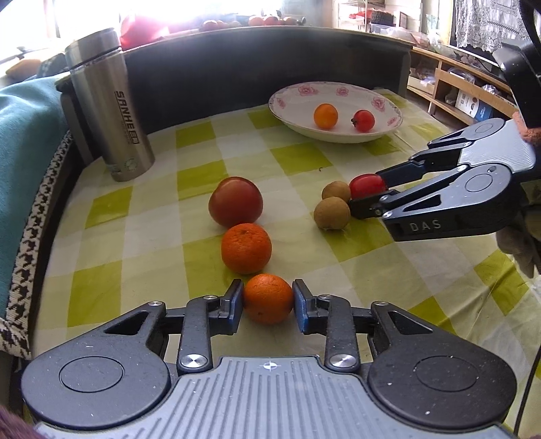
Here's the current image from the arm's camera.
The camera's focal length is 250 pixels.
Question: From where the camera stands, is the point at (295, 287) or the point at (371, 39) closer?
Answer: the point at (295, 287)

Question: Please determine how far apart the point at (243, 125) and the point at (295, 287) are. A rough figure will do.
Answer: roughly 28 cm

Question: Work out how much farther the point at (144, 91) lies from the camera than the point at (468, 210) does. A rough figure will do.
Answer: roughly 20 cm

